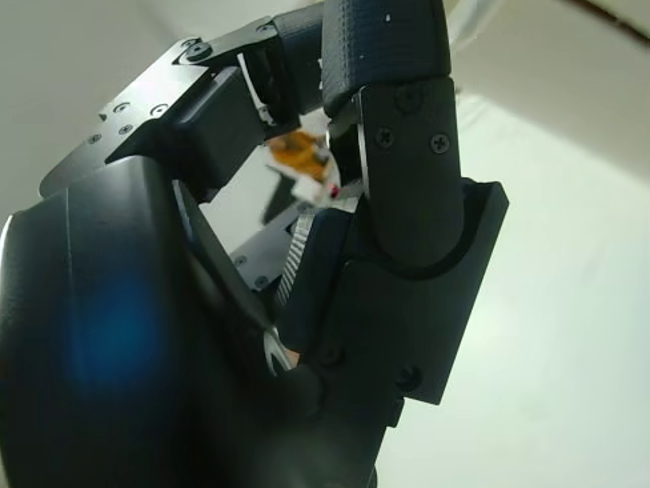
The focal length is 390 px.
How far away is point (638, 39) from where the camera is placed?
0.12 meters

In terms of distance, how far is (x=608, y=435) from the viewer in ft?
0.54

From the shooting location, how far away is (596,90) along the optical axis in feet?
0.45

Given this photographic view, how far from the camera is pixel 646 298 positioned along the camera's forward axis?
0.574ft

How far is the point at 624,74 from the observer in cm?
12.8

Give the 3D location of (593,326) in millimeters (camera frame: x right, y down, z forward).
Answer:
(128, 39, 196)

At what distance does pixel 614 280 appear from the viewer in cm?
19.5

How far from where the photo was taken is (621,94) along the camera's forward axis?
13.4 centimetres

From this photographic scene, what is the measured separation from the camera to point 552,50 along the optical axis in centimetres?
13.2

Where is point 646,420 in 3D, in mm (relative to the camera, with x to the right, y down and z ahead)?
(120, 66, 152)

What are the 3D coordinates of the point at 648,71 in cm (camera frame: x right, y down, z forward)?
(9.4, -5.0, 12.3)

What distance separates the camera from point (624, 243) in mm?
200
